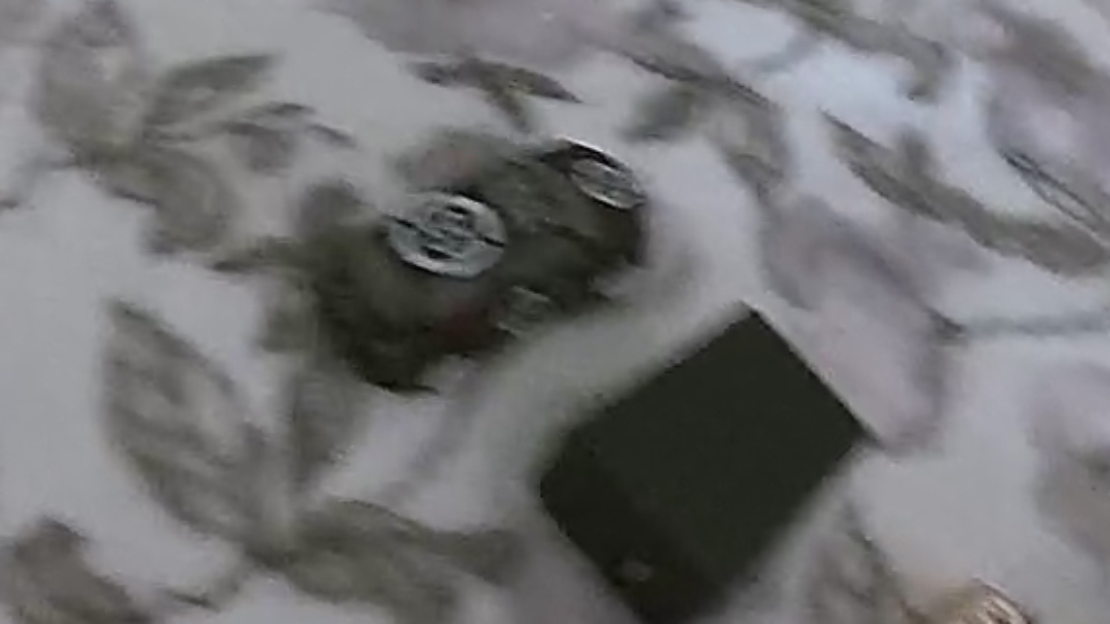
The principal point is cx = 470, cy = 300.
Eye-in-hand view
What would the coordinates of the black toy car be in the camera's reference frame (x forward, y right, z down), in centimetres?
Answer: (22.5, -0.2, -1.3)
